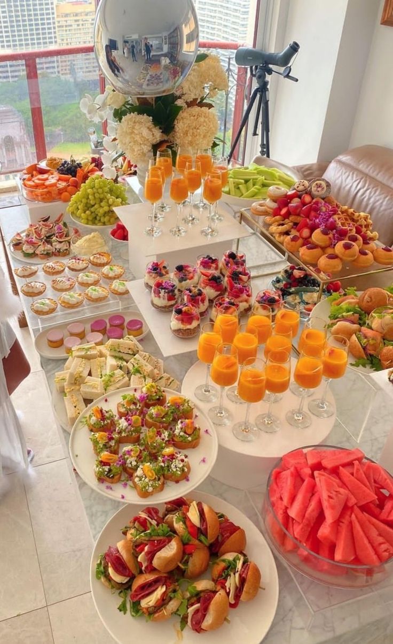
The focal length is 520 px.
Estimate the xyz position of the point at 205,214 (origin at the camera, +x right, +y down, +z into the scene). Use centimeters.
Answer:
(4, -45, 218)

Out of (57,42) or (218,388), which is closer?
(218,388)

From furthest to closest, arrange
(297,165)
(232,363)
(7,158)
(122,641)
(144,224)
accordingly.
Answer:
(7,158), (297,165), (144,224), (232,363), (122,641)

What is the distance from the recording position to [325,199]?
1967mm

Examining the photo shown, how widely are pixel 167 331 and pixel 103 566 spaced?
75cm

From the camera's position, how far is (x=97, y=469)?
128 cm

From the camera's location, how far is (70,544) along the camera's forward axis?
2025mm

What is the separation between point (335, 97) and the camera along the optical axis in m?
3.61

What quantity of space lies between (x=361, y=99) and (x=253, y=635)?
352 cm

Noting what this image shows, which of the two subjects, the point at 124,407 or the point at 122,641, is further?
the point at 124,407

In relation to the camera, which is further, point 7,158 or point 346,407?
point 7,158

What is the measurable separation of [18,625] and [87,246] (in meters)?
1.50

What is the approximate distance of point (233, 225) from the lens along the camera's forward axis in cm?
208

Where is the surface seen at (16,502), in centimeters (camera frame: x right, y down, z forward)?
(-75, 75, 217)

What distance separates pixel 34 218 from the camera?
2605 mm

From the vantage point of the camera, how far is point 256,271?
2.04 meters

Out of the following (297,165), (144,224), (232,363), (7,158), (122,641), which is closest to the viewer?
(122,641)

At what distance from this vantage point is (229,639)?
3.55 feet

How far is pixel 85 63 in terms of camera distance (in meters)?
4.41

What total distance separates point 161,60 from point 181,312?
71 cm

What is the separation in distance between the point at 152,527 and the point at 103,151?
95.3 inches

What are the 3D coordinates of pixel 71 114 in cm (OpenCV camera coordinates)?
(-111, -184, 462)

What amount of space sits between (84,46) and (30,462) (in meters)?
3.55
